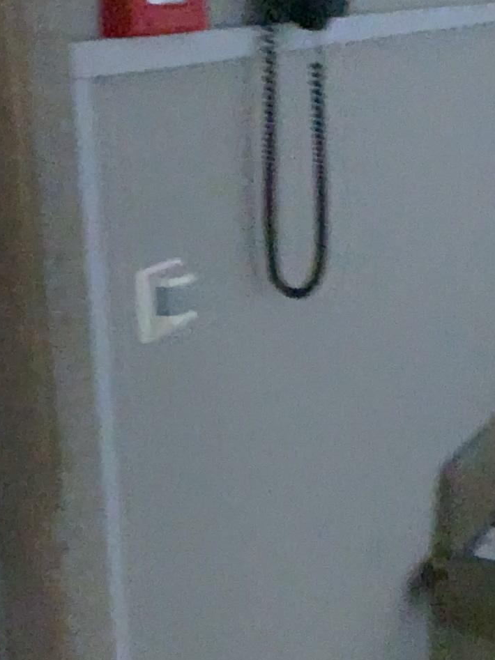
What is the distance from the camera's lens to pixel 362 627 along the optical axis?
6.34 ft

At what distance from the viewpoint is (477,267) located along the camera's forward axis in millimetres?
2268

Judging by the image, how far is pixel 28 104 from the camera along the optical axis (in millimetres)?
989

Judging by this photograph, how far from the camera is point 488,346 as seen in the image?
240cm

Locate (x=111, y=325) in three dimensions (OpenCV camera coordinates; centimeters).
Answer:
(-14, -1, 118)

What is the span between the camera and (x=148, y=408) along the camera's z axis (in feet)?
4.11

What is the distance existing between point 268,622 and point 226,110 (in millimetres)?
743

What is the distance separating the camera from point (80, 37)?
1.04m

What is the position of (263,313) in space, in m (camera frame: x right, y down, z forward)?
(0.02, -0.02, 1.49)

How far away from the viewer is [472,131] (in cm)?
215

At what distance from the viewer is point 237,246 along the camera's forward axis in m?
1.41

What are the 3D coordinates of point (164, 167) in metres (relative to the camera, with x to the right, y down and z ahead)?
(-0.09, -0.18, 1.23)

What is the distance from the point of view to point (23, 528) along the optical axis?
42.6 inches
